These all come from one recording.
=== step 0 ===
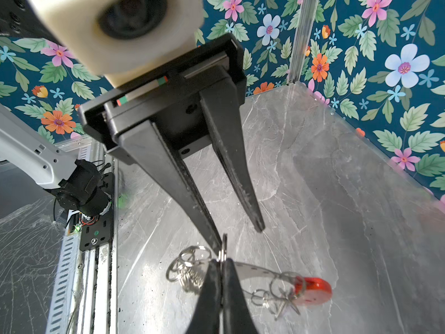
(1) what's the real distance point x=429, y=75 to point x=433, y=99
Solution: approx 5.0 centimeters
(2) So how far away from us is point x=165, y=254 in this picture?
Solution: 41.4 centimeters, roughly.
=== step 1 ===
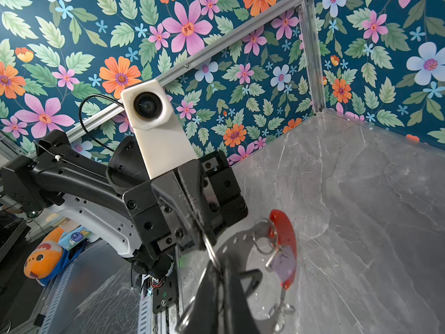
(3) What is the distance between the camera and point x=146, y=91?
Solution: 14.4 centimeters, roughly.
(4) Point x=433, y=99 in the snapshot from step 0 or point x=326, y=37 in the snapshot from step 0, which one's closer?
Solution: Point x=433, y=99 in the snapshot from step 0 sits closer.
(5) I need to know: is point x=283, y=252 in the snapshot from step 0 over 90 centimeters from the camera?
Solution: no
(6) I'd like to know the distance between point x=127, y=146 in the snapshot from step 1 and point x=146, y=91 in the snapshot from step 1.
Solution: About 12.2 centimeters, straight-line.
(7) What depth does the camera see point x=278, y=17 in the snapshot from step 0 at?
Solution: It's about 61.7 centimeters away.
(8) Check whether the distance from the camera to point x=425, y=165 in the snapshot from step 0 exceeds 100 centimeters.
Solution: no
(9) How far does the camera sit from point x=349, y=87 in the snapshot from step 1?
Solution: Depth: 63.5 centimeters.
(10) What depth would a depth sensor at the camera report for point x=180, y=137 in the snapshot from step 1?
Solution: I'd say 18.1 centimeters.
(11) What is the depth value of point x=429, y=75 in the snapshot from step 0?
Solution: It's roughly 39.8 centimeters from the lens.
